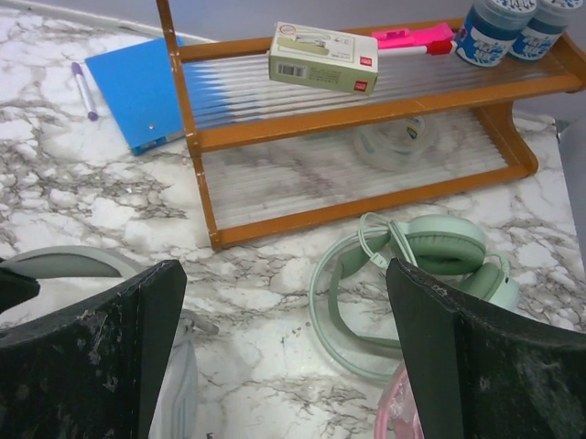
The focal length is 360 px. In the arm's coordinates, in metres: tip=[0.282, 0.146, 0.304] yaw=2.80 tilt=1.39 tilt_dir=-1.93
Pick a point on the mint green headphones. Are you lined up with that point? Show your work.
Mint green headphones: pixel (442, 244)
Where the gripper would land if it went straight down: (267, 369)
Offset right in the picture: about 0.191 m
Offset up in the picture: about 0.121 m
Picture right, in the arm's axes = (cos(yaw), sin(yaw)) = (cos(2.80), sin(2.80)) = (-0.942, 0.335)
Picture up, in the arm's axes = (-sin(yaw), cos(yaw)) = (-0.335, -0.942)
Move = offset right * picture right + offset up * picture up = 0.191 * (-0.942, 0.335) + 0.121 * (-0.335, -0.942) = (-0.220, -0.050) m
Goal = tip + move = (0.282, 0.146) + (-0.220, -0.050) = (0.062, 0.096) m
Length of the move = sqrt((-0.220)^2 + (-0.050)^2) = 0.226 m
Lined up (within 0.02 m)? 0.226 >= 0.02, so no
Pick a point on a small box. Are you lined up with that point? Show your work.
Small box: pixel (312, 57)
Where the gripper would land if it went straight down: (267, 369)
Offset right in the picture: about 0.033 m
Offset up in the picture: about 0.269 m
Picture right, in the arm's axes = (cos(yaw), sin(yaw)) = (cos(2.80), sin(2.80)) = (-0.942, 0.335)
Picture up, in the arm's axes = (-sin(yaw), cos(yaw)) = (-0.335, -0.942)
Move = offset right * picture right + offset up * picture up = 0.033 * (-0.942, 0.335) + 0.269 * (-0.335, -0.942) = (-0.121, -0.242) m
Goal = tip + move = (0.282, 0.146) + (-0.121, -0.242) = (0.161, -0.096) m
Length of the move = sqrt((-0.121)^2 + (-0.242)^2) = 0.271 m
Lined up (within 0.02 m)? 0.271 >= 0.02, so no
